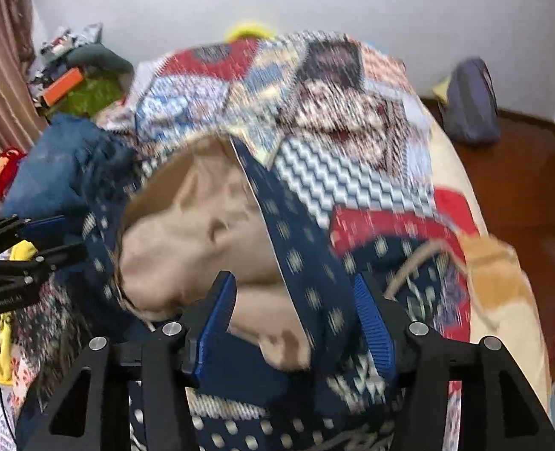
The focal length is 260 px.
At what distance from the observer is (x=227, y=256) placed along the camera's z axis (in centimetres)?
20.2

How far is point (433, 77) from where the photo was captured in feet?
3.537

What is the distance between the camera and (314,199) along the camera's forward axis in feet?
1.042

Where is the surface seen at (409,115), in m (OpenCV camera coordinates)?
(0.243, -0.203, 0.414)

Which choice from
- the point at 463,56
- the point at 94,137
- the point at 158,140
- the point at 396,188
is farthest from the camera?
the point at 463,56

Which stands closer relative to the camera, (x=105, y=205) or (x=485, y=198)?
(x=105, y=205)

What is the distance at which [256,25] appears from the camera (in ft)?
3.495

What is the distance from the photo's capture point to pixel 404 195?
30.9cm

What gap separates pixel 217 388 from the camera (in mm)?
178

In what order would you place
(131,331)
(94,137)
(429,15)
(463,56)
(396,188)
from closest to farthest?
1. (131,331)
2. (396,188)
3. (94,137)
4. (429,15)
5. (463,56)

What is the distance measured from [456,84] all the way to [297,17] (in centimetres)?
86.2

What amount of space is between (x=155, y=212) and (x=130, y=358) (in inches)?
8.94

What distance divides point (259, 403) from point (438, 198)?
0.357 meters

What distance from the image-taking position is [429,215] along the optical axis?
0.285 meters

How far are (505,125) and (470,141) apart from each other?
1.650ft

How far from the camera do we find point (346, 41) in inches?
21.12

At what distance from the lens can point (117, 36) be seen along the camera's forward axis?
112.2cm

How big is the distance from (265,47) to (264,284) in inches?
25.93

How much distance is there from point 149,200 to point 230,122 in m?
0.279

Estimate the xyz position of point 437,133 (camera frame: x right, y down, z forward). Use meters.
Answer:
(0.301, -0.172, 0.409)

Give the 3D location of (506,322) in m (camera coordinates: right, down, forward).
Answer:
(0.227, 0.102, 0.176)

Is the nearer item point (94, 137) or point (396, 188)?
point (396, 188)
